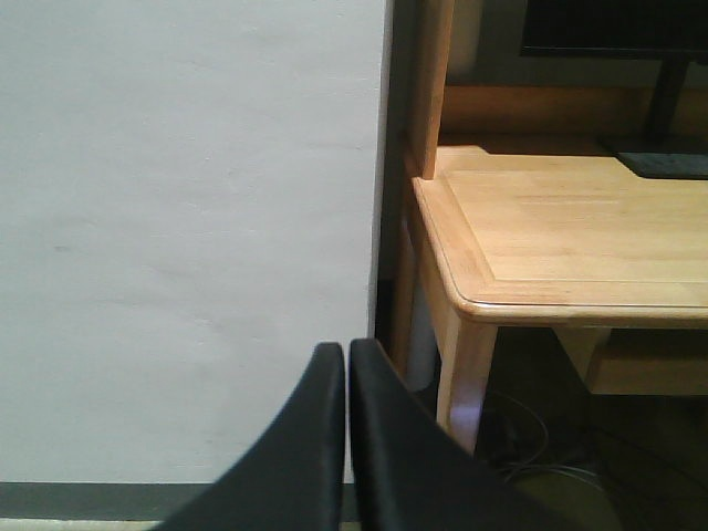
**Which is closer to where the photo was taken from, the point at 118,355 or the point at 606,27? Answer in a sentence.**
That's the point at 606,27.

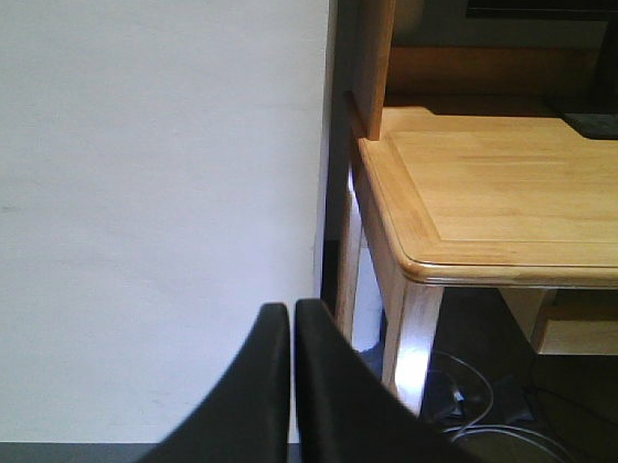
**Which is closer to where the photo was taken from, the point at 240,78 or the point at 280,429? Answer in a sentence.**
That's the point at 280,429.

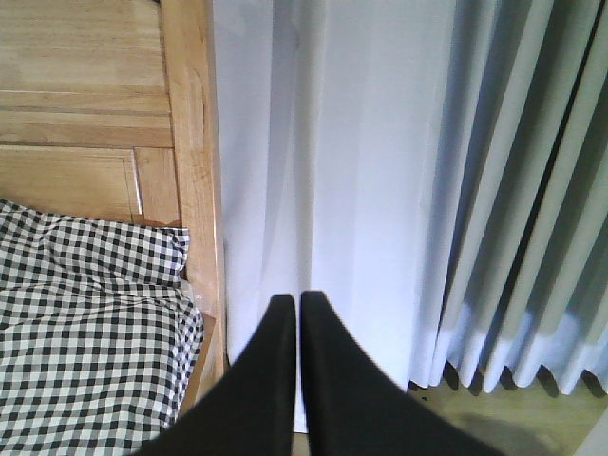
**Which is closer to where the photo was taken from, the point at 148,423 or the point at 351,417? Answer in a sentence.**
That's the point at 351,417.

